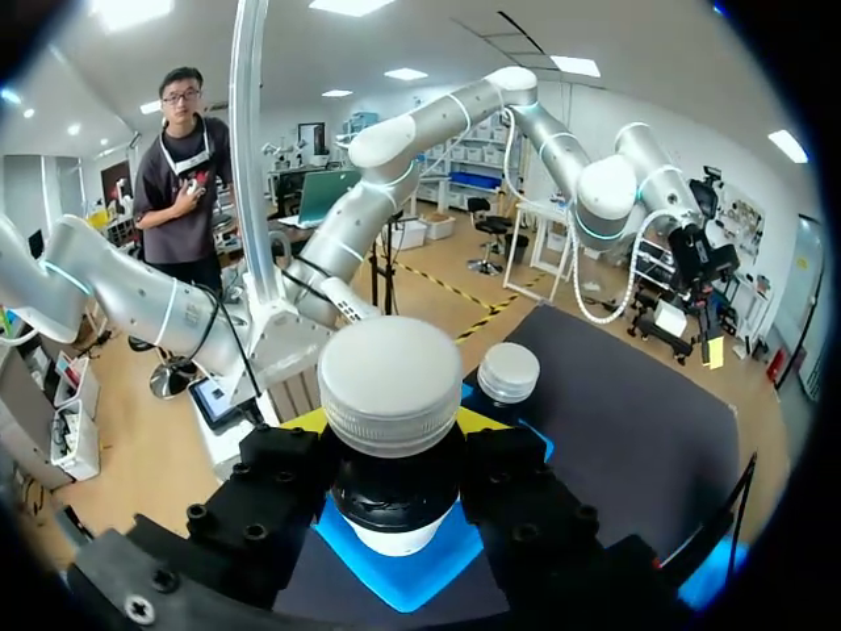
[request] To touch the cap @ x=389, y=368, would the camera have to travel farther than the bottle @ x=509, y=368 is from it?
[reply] no
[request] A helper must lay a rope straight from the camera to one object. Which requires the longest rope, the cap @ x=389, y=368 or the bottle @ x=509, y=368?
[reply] the bottle
